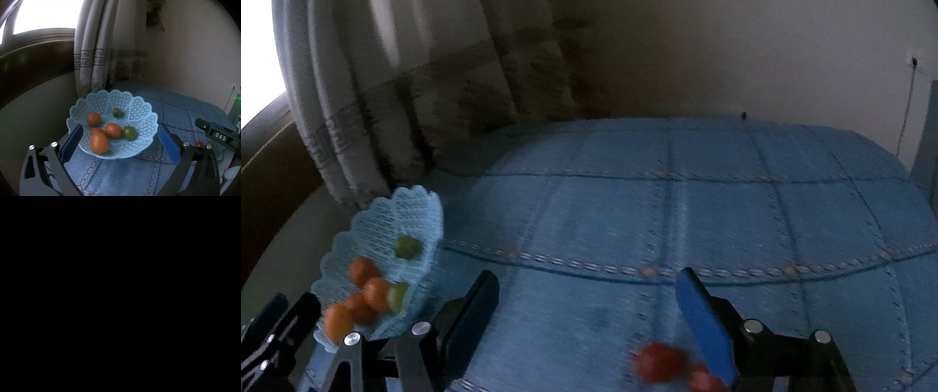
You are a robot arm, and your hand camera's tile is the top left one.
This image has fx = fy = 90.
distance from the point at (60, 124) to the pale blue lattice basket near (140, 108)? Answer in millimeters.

Roughly 283 mm.

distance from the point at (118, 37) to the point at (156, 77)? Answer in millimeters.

Roughly 870 mm.

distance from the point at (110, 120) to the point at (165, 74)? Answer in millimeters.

Roughly 1052 mm.

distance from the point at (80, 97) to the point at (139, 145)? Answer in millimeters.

Roughly 228 mm.

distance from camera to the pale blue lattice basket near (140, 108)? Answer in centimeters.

Roughly 27 cm.

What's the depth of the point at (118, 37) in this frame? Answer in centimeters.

Roughly 37 cm.

